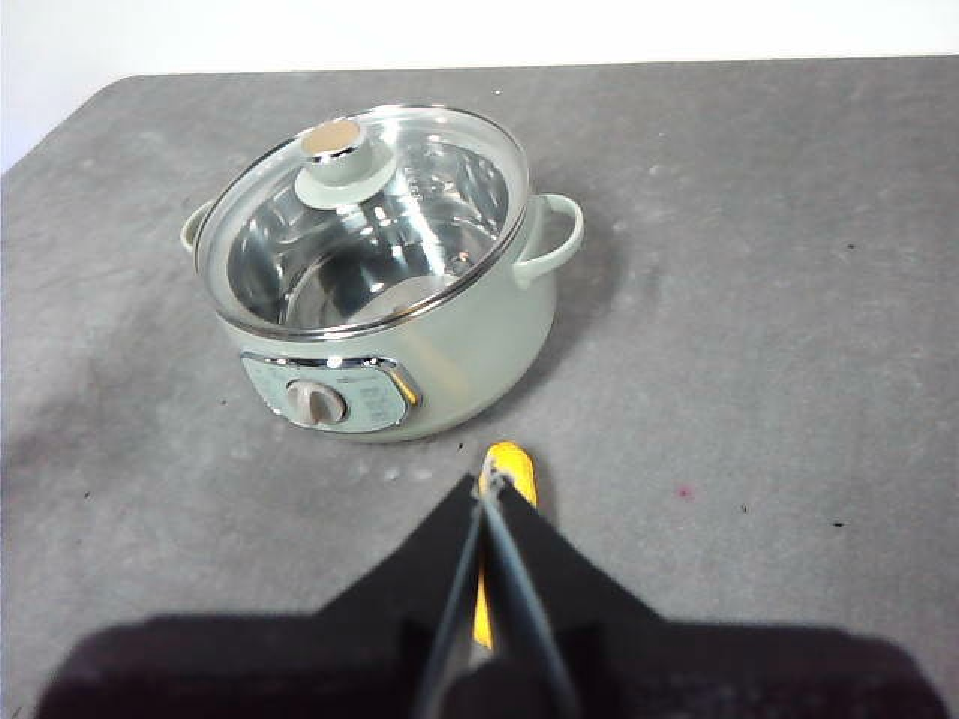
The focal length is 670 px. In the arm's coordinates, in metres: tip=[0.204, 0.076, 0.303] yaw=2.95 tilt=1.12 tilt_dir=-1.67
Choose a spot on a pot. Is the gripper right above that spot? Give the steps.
Pot: at (463, 351)
Where the gripper would land: below the picture
Gap right in the picture ≈ -0.052 m
Gap up in the picture ≈ 0.221 m
Picture right, in the arm's axes = (cos(yaw), sin(yaw)) = (cos(2.95), sin(2.95)) = (-0.982, 0.190)
Picture up, in the arm's axes = (-sin(yaw), cos(yaw)) = (-0.190, -0.982)
Move = gap right · picture right + gap up · picture up = -0.052 · (-0.982, 0.190) + 0.221 · (-0.190, -0.982) = (0.009, -0.227) m
New position = tip + move = (0.204, 0.076) + (0.009, -0.227) = (0.213, -0.151) m
Length of the move = √(0.009² + (-0.227)²) = 0.227 m
Lined up (within 0.02 m)? 0.227 ≥ 0.02, so no
